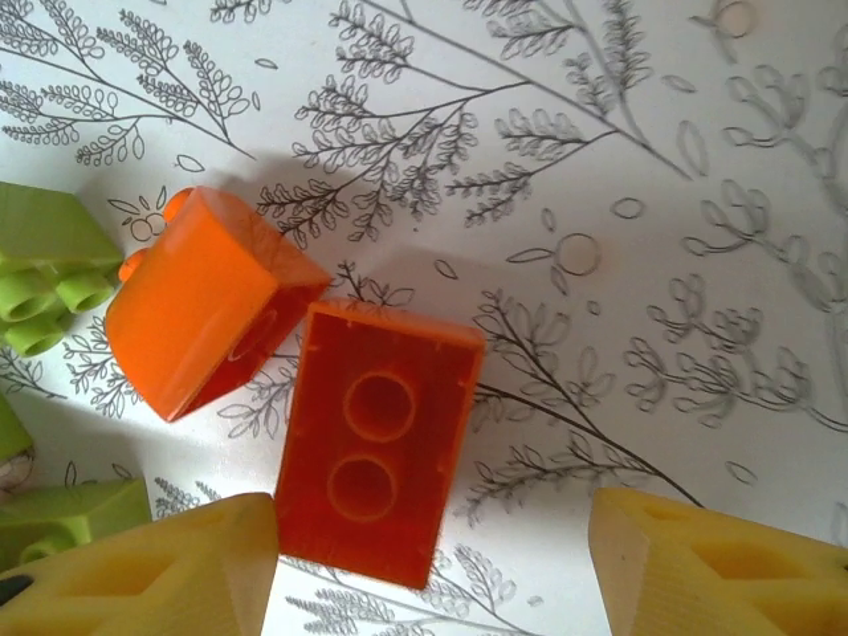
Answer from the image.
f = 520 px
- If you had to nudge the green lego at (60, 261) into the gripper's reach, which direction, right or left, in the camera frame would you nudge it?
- Right.
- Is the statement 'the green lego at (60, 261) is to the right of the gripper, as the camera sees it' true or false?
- False.
